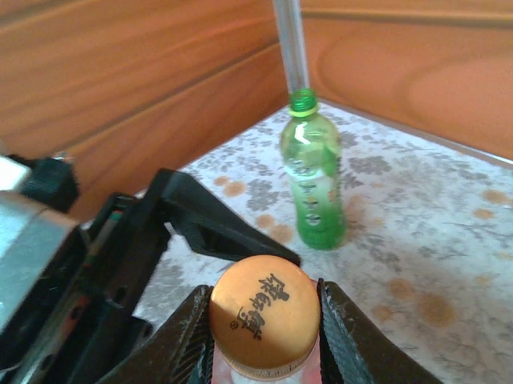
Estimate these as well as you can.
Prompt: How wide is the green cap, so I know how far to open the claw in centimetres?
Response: It measures about 2.6cm.

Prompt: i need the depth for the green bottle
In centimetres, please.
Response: About 31.2cm.

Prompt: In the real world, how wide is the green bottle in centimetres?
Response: 5.8cm wide.

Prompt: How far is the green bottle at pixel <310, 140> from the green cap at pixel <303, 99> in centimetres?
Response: About 4.0cm.

